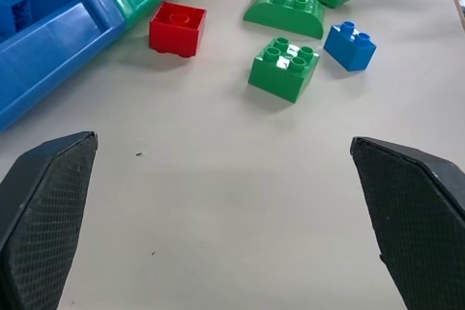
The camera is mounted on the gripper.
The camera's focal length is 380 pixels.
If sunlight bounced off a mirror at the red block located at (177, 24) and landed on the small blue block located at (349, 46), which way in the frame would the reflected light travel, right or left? right
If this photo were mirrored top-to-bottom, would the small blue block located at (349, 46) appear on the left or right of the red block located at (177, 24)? right
